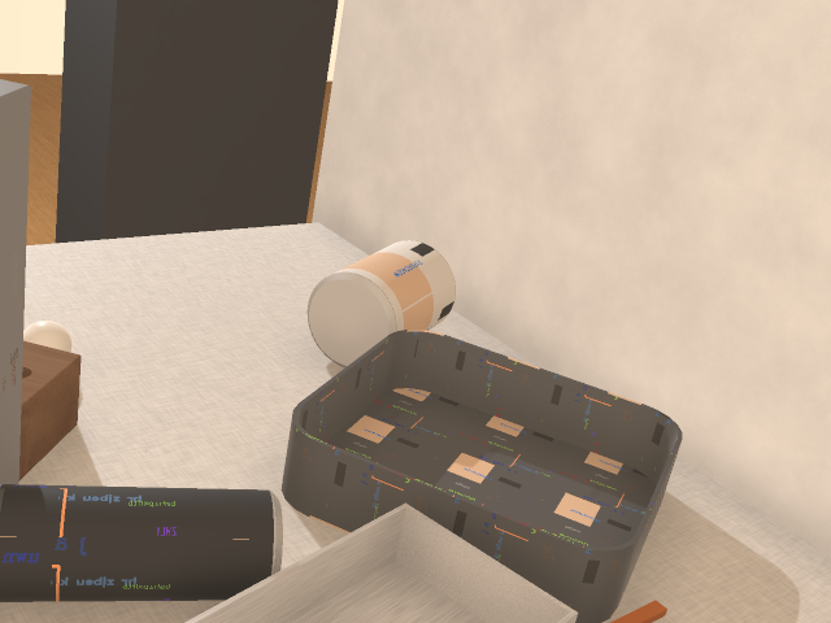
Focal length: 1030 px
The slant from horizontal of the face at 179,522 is 31 deg.
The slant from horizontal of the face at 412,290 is 48 deg.
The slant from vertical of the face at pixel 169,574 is 6 deg.
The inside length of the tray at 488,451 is 200 mm.
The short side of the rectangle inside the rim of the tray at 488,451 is 179 mm.
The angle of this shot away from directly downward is 67 deg.
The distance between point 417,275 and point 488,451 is 155 mm.
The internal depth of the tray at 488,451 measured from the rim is 46 mm.
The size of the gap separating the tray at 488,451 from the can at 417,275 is 8 mm.
